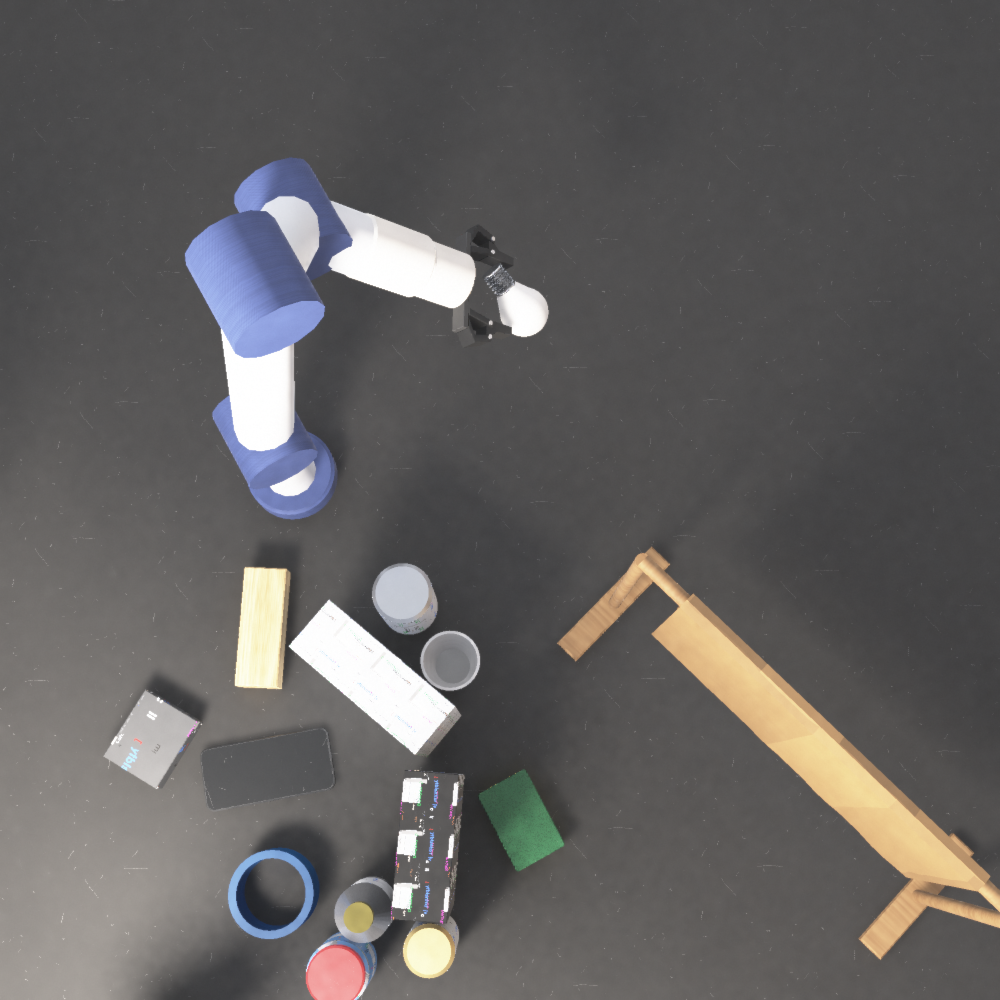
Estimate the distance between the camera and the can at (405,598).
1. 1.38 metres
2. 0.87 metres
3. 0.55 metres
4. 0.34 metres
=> 1
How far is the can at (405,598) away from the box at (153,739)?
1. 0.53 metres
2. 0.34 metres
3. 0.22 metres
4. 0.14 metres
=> 2
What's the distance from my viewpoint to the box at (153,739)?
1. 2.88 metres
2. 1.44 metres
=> 2
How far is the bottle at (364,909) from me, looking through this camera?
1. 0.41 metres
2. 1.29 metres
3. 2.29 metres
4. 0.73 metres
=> 2
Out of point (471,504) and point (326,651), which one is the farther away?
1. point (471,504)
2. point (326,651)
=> 1
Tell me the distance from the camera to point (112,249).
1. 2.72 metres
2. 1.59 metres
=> 2
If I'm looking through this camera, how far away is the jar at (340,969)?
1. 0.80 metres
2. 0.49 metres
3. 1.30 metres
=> 3
